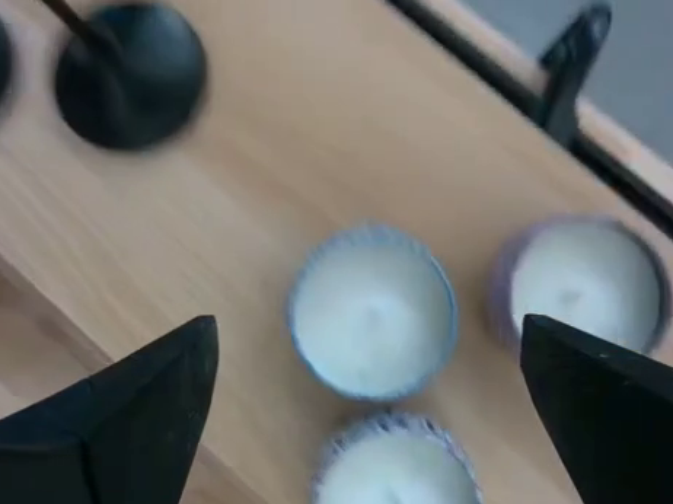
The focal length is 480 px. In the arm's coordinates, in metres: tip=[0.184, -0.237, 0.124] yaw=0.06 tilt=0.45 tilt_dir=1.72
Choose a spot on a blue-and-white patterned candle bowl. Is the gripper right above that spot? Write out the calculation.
Blue-and-white patterned candle bowl: pixel (372, 313)
Where the gripper would land: (371, 326)
Gap right in the image ≈ 0.000 m
Gap up in the image ≈ 0.005 m
Image right, in the arm's axes = (cos(yaw), sin(yaw)) = (cos(0.06), sin(0.06)) = (0.998, 0.060)
Image up, in the arm's axes = (-sin(yaw), cos(yaw)) = (-0.060, 0.998)
Move = gap right × image right + gap up × image up = 0.000 × (0.998, 0.060) + 0.005 × (-0.060, 0.998) = (0.000, 0.005) m
New position = tip + move = (0.184, -0.237) + (0.000, 0.005) = (0.184, -0.232) m
Length of the move = √(0.000² + 0.005²) = 0.005 m
Lined up (within 0.02 m)? 0.005 < 0.02, so yes
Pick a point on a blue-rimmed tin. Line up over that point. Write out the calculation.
Blue-rimmed tin: pixel (382, 235)
Where the gripper would land: (371, 326)
Gap right in the image ≈ 0.004 m
Gap up in the image ≈ 0.033 m
Image right, in the arm's axes = (cos(yaw), sin(yaw)) = (cos(0.06), sin(0.06)) = (0.998, 0.060)
Image up, in the arm's axes = (-sin(yaw), cos(yaw)) = (-0.060, 0.998)
Move = gap right × image right + gap up × image up = 0.004 × (0.998, 0.060) + 0.033 × (-0.060, 0.998) = (0.002, 0.033) m
New position = tip + move = (0.184, -0.237) + (0.002, 0.033) = (0.186, -0.204) m
Length of the move = √(0.002² + 0.033²) = 0.033 m
Lined up before the move (within 0.02 m)? 0.033 ≥ 0.02, so no
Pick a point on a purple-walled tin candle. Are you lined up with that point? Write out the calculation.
Purple-walled tin candle: pixel (579, 274)
Where the gripper would land: (371, 326)
Gap right in the image ≈ 0.076 m
Gap up in the image ≈ 0.019 m
Image right, in the arm's axes = (cos(yaw), sin(yaw)) = (cos(0.06), sin(0.06)) = (0.998, 0.060)
Image up, in the arm's axes = (-sin(yaw), cos(yaw)) = (-0.060, 0.998)
Move = gap right × image right + gap up × image up = 0.076 × (0.998, 0.060) + 0.019 × (-0.060, 0.998) = (0.075, 0.024) m
New position = tip + move = (0.184, -0.237) + (0.075, 0.024) = (0.259, -0.213) m
Length of the move = √(0.075² + 0.024²) = 0.079 m
Lined up (within 0.02 m)? 0.079 ≥ 0.02, so no
